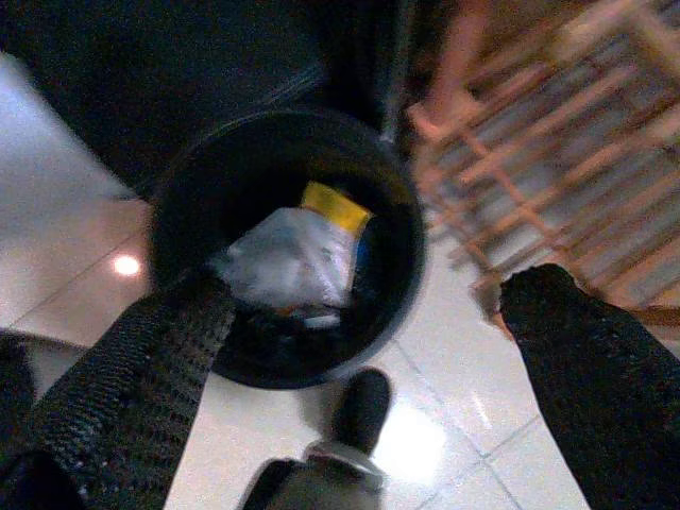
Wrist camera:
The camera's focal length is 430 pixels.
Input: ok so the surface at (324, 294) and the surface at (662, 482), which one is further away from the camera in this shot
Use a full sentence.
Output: From the camera's viewpoint, the farther of the surface at (324, 294) and the surface at (662, 482) is the surface at (324, 294).
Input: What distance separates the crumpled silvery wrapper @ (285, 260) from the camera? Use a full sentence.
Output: From the viewpoint of this photo, the crumpled silvery wrapper @ (285, 260) is 50 cm away.
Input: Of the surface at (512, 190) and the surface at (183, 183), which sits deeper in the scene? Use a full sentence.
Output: Of the surface at (512, 190) and the surface at (183, 183), the more distant from the viewpoint is the surface at (512, 190).
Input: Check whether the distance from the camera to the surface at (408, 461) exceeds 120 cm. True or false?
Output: false
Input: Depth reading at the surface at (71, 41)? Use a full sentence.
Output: The distance from the camera to the surface at (71, 41) is 42 cm.
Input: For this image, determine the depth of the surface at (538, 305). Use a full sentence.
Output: The surface at (538, 305) lies at roughly 9 cm from the camera.
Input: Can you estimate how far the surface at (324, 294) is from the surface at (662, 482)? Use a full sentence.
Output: The actual distance between the surface at (662, 482) and the surface at (324, 294) is close to 44 cm.
